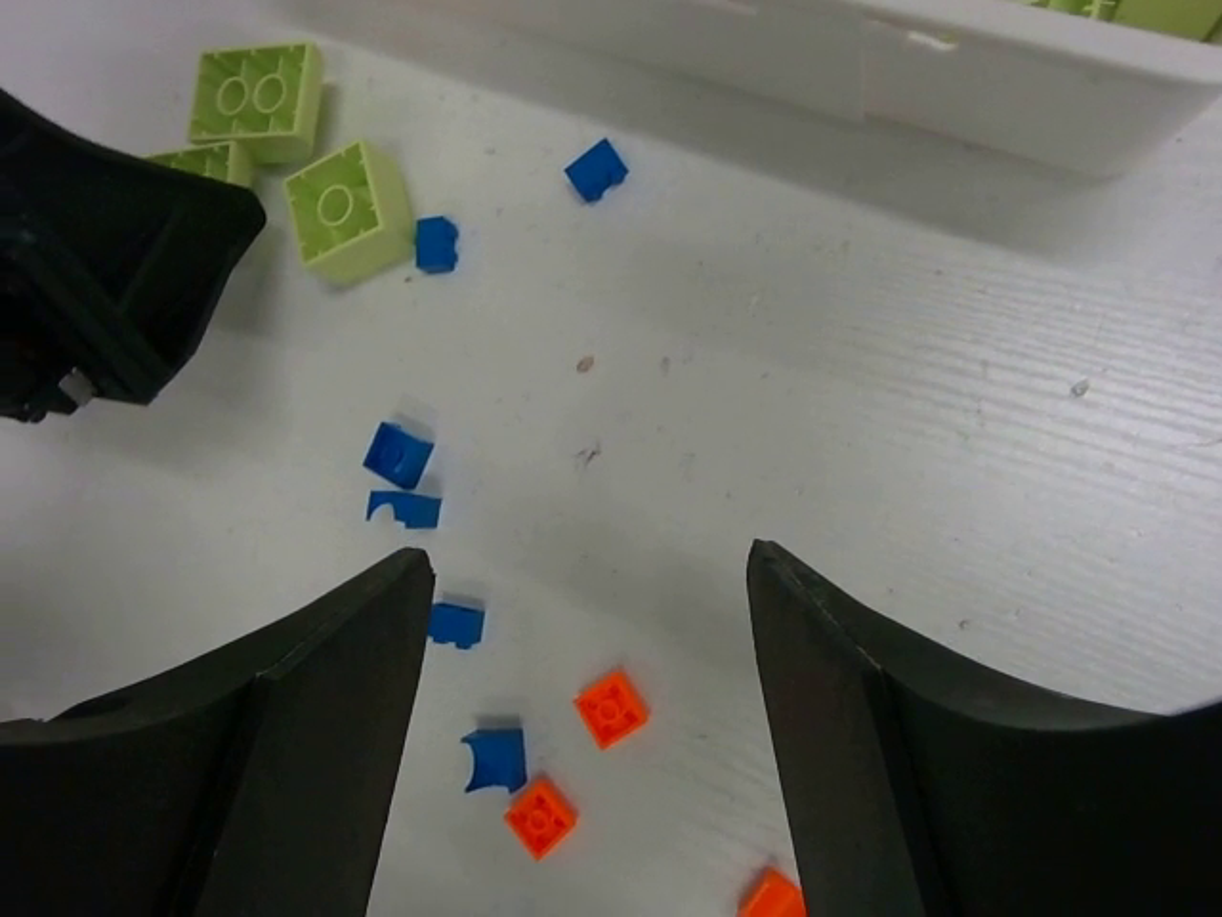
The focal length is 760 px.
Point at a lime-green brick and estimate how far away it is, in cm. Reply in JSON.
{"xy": [256, 94], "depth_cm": 24.6}
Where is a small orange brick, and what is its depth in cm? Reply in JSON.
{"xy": [541, 816], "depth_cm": 21.8}
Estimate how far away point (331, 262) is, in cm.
23.4
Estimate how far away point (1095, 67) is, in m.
0.133
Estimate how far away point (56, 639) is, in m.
0.288
